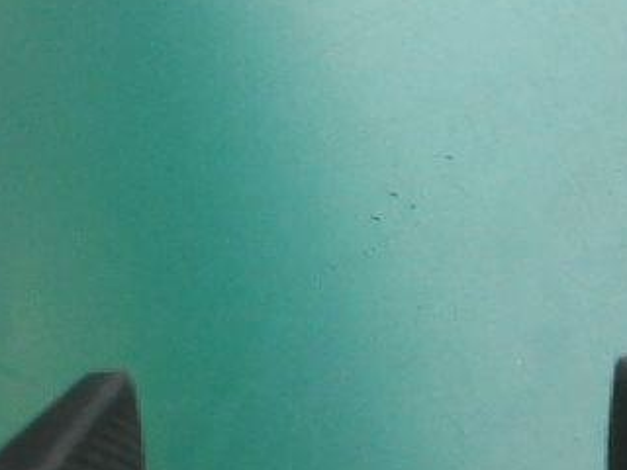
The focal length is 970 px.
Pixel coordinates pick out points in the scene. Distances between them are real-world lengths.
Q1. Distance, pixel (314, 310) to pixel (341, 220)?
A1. ~42 millimeters

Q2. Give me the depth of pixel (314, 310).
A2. ~390 millimeters

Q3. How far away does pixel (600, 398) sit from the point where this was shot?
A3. ~350 millimeters

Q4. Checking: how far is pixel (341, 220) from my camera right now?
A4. ~407 millimeters

